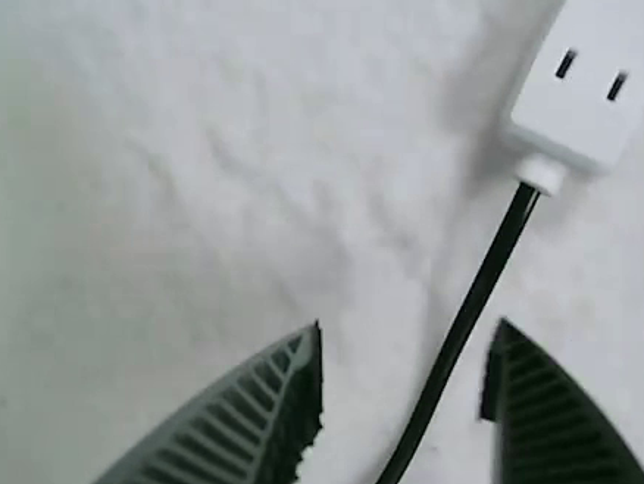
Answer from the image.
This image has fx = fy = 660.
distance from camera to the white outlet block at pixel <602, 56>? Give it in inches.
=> 5.5
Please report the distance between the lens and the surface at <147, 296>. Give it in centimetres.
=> 20.9
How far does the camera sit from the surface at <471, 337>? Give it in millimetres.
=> 180
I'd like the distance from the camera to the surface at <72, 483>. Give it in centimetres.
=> 22.3
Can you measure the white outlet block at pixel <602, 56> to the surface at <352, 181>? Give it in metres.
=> 0.073
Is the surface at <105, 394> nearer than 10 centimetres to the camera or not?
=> No.
